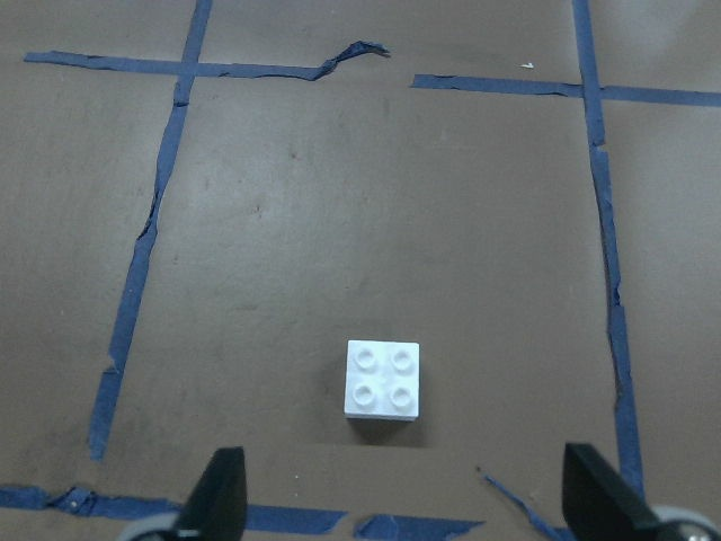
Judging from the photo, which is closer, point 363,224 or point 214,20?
point 363,224

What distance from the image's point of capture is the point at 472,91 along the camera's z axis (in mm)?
306

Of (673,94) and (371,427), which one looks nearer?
(371,427)

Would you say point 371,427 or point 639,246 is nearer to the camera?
point 371,427

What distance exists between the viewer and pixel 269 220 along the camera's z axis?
276mm

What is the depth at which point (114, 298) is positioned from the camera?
26.0 centimetres

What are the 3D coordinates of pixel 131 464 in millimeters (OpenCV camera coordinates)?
(-102, 86, 231)

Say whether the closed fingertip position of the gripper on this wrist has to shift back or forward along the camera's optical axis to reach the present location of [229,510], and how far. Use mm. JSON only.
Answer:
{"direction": "back", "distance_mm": 31}

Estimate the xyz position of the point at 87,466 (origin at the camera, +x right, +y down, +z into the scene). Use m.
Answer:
(-0.122, 0.086, 0.231)

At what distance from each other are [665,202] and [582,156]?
0.161 feet

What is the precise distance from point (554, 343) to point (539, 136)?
11.8 centimetres

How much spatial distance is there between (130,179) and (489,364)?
212 mm

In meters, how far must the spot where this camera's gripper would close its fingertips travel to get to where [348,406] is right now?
0.063

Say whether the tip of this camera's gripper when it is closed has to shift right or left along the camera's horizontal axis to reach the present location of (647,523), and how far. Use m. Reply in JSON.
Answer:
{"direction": "right", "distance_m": 0.048}

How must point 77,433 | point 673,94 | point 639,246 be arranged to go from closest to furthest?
point 77,433 → point 639,246 → point 673,94

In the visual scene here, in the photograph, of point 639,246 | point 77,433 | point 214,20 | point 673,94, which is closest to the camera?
point 77,433

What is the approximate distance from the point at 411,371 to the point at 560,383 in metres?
0.073

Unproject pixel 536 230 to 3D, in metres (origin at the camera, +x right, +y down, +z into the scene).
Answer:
(0.090, -0.021, 0.273)

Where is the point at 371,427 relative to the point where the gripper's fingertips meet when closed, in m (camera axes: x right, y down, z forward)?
(-0.008, 0.013, 0.077)

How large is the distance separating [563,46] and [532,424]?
0.742 feet

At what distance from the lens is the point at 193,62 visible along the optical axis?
1.033ft

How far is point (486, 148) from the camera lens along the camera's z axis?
0.292 metres

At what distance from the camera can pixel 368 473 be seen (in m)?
0.229

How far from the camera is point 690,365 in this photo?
24.6cm

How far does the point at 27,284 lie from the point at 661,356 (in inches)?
12.31

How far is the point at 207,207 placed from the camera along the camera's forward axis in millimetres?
279

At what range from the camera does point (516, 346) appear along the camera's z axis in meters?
0.250
